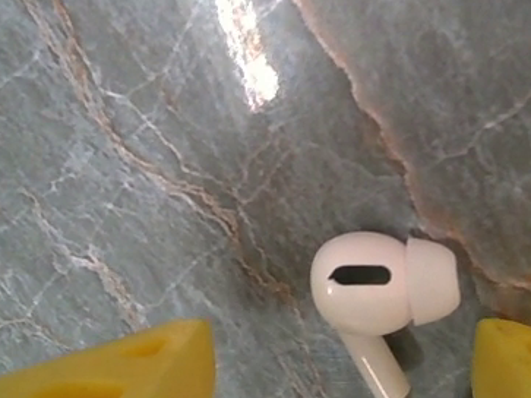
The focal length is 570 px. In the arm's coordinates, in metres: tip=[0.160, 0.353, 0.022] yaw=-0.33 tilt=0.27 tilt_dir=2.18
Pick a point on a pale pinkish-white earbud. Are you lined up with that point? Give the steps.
Pale pinkish-white earbud: at (382, 288)
Where the gripper would land: (345, 338)
Error right in the image ≈ 0.007 m
Error up in the image ≈ 0.012 m
Image right, in the arm's axes = (cos(yaw), sin(yaw)) = (cos(-0.33), sin(-0.33)) = (0.946, -0.324)
Image up, in the arm's axes = (-sin(yaw), cos(yaw)) = (0.324, 0.946)
Move = error right × image right + error up × image up = 0.007 × (0.946, -0.324) + 0.012 × (0.324, 0.946) = (0.011, 0.009) m
Target = tip + move = (0.160, 0.353) + (0.011, 0.009) = (0.171, 0.362) m
Length of the move = √(0.011² + 0.009²) = 0.014 m
Lined up (within 0.02 m)? 0.014 < 0.02, so yes
